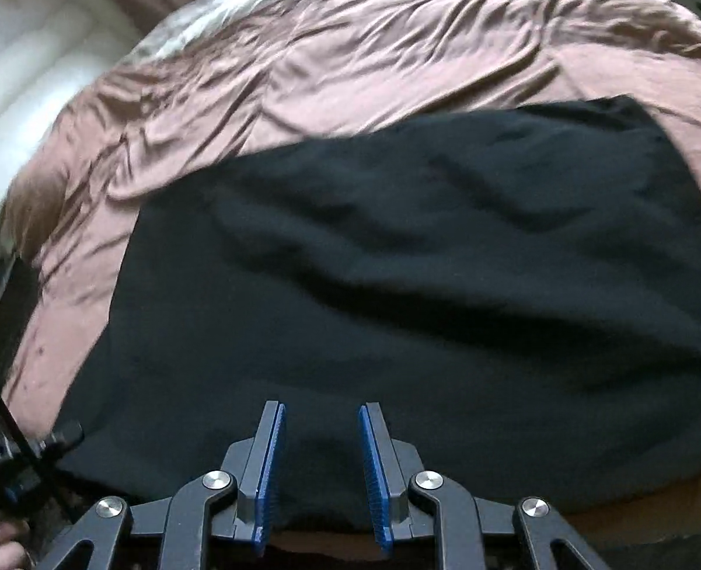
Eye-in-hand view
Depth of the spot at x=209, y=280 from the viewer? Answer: Looks like 257 millimeters.
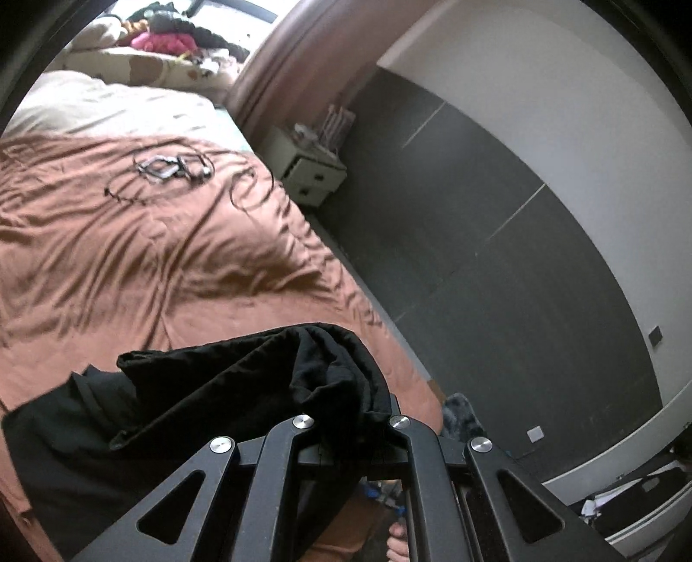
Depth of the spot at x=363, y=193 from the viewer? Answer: Looks like 1486 millimeters.
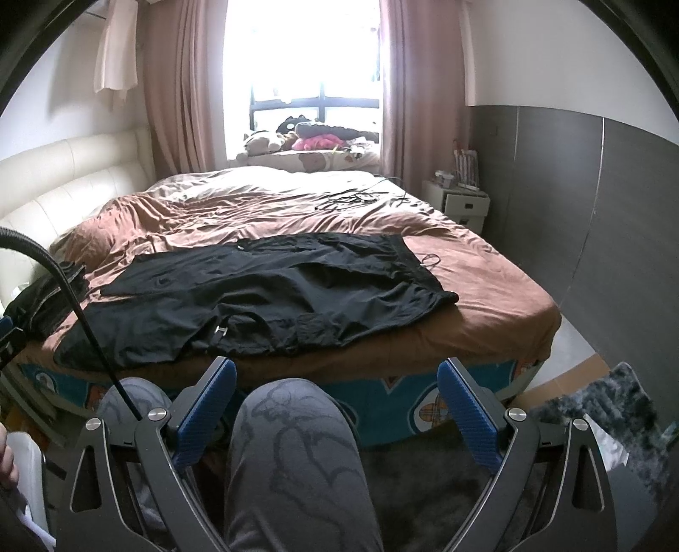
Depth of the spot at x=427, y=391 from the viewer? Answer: Looks like 506 millimeters.
